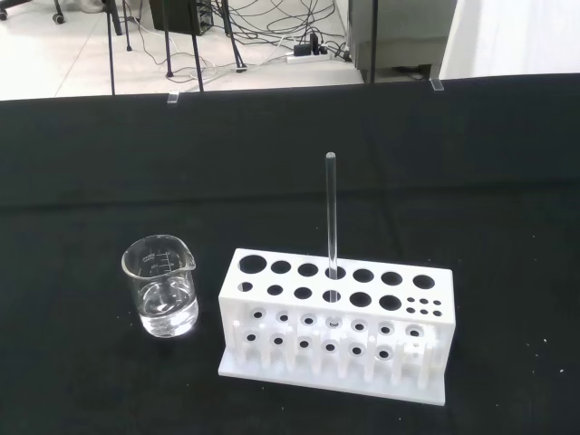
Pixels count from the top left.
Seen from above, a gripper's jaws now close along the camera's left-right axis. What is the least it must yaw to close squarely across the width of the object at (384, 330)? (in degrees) 78 deg
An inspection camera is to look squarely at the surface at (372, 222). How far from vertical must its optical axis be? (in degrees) 0 deg
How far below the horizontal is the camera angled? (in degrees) 40 deg
